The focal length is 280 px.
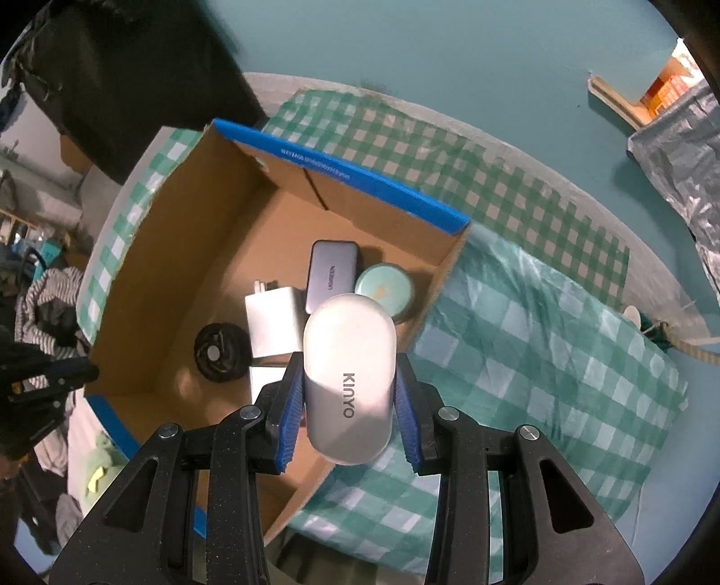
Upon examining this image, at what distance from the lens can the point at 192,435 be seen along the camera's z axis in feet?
0.228

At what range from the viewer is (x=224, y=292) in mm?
283

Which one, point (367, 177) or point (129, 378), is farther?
point (129, 378)

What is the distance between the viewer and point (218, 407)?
0.865 ft

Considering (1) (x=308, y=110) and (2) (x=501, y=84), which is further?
(1) (x=308, y=110)

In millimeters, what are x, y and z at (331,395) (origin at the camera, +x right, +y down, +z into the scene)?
(-7, 41, 104)

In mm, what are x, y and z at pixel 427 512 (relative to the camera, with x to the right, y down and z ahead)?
(83, 233, 215)

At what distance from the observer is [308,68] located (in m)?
0.631

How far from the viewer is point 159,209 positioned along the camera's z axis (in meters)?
0.195

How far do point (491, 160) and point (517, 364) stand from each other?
0.573 metres

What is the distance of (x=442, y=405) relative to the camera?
3.29 inches

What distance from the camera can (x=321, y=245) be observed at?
0.768 feet

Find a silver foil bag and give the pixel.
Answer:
[684,171]

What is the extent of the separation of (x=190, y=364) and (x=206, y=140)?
0.785ft

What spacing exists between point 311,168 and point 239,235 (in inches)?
5.58

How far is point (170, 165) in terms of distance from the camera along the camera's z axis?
33.4 centimetres

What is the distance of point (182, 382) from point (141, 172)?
0.358 m

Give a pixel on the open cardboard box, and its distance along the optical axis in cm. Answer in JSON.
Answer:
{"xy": [342, 173], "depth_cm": 17.4}

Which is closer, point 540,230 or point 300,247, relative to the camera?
point 300,247
